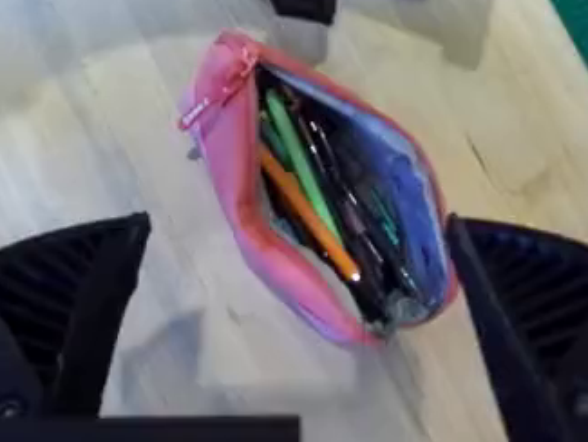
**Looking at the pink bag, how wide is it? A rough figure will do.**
Roughly 0.12 meters.

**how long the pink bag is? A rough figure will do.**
Roughly 0.22 meters.

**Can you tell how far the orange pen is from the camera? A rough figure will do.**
Roughly 0.42 meters.

